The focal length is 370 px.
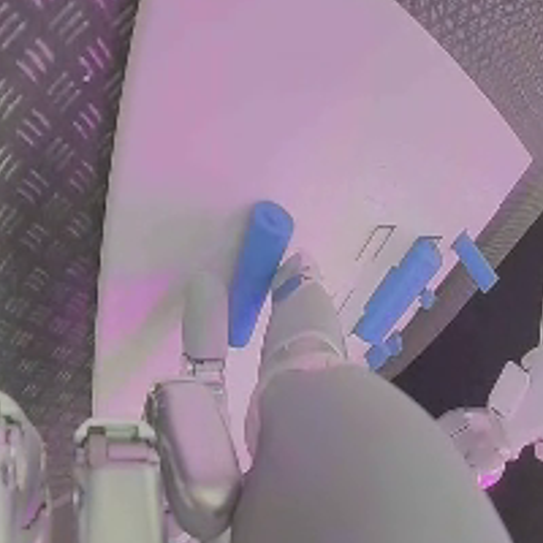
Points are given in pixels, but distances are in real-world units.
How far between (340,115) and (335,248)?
0.061 metres

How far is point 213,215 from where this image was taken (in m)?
0.117

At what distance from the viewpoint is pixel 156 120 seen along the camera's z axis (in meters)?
0.084

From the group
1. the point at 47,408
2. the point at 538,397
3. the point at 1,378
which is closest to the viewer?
the point at 1,378

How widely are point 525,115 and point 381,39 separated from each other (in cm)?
20.5

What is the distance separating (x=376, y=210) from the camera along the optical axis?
18.0 centimetres

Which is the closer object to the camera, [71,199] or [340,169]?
[71,199]

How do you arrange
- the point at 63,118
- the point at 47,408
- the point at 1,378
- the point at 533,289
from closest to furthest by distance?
the point at 63,118 → the point at 1,378 → the point at 47,408 → the point at 533,289

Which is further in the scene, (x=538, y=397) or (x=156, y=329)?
(x=538, y=397)

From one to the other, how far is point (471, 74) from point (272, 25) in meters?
0.126

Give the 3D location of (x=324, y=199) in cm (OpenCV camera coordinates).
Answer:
(2.1, -2.3, 14.8)

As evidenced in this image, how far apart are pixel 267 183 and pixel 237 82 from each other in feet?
0.114

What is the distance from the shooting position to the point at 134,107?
0.258 ft

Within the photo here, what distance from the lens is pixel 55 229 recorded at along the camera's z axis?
0.088 metres

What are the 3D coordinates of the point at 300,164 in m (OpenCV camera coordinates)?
(0.010, -0.030, 0.128)

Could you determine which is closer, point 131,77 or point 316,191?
point 131,77

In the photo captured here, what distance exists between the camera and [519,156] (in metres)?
0.290

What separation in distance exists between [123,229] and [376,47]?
0.090 metres

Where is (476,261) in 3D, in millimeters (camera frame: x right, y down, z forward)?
(166, -14, 277)

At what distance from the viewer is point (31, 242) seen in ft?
0.277

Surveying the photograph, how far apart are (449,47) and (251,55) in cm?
9.9

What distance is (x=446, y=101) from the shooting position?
0.161 meters

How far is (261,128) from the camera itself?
0.354ft
